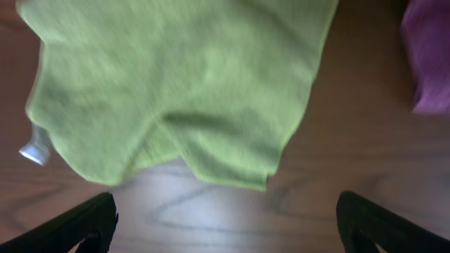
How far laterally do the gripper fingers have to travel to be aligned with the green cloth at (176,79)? 0.050 m to the left
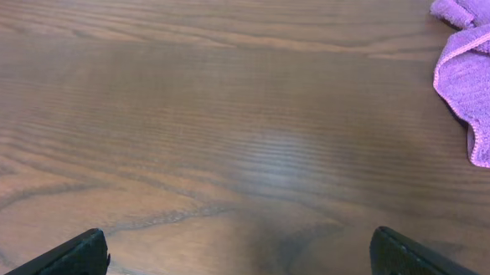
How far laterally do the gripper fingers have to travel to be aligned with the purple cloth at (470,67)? 0.211 m to the right
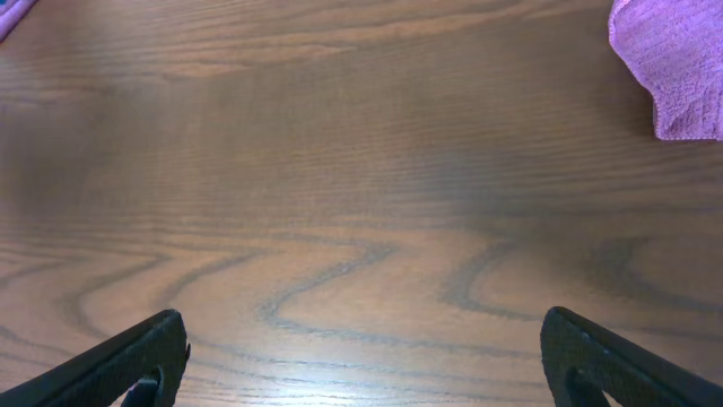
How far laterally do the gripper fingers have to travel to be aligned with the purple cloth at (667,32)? 0.207 m to the right
